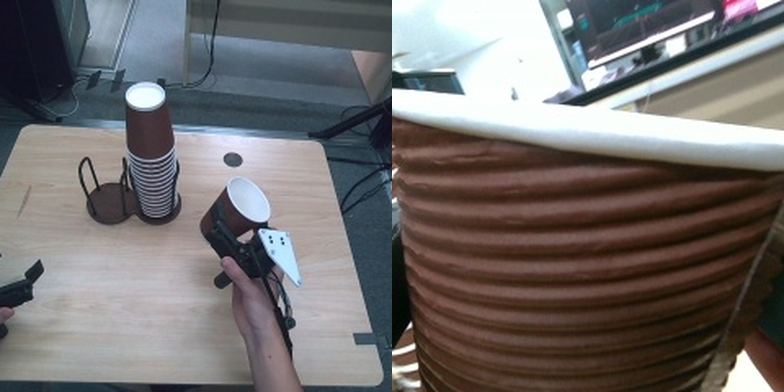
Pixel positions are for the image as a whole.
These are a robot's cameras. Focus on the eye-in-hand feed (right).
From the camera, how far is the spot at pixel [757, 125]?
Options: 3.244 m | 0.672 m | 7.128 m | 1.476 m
1.476 m
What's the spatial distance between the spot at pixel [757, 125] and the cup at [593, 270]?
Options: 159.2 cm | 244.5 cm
159.2 cm
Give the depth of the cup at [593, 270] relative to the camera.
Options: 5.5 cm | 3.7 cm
5.5 cm
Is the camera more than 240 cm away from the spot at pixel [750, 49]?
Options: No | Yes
No
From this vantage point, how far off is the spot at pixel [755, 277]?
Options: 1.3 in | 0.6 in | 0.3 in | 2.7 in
2.7 in
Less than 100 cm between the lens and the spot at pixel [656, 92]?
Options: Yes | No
No
